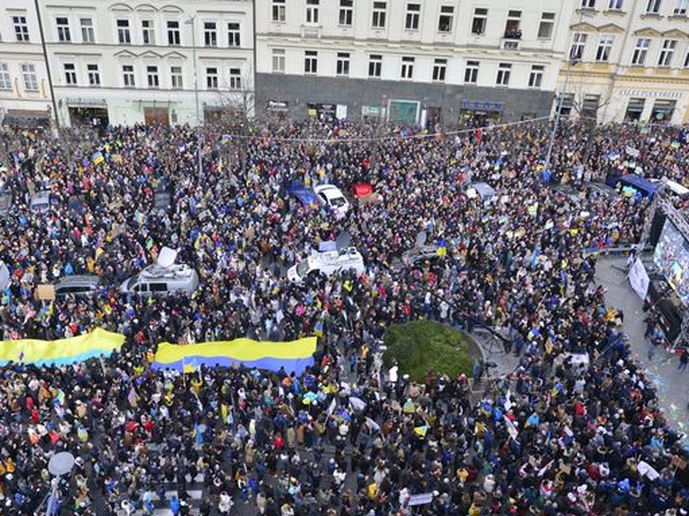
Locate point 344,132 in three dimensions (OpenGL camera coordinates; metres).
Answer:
(0.00, 7.72, -40.66)

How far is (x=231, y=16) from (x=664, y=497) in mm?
35472

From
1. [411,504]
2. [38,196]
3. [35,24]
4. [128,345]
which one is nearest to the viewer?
[411,504]

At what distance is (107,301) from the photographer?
24.5 m

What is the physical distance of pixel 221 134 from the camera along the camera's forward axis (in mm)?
37857

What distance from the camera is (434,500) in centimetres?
1735

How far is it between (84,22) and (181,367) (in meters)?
27.9

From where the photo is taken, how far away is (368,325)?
2402 centimetres

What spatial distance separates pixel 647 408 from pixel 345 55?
30.5 metres

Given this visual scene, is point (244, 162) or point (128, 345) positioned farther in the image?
point (244, 162)

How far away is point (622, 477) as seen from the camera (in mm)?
18243

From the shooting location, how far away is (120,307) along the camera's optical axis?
24457 mm

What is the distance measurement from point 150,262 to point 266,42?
2022cm

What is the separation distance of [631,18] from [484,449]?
34124 mm

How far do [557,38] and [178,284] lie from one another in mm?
29983

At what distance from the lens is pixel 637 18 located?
42.1 meters

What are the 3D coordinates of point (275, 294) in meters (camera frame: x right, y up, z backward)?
(-2.65, -1.40, -25.42)

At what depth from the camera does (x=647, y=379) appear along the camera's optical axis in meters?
23.5

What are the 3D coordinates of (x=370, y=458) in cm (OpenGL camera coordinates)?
(75, -587, -1929)

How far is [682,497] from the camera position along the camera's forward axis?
17345 mm

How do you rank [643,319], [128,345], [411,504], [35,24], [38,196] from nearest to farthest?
[411,504]
[128,345]
[643,319]
[38,196]
[35,24]

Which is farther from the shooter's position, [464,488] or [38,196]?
[38,196]

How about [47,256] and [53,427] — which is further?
[47,256]
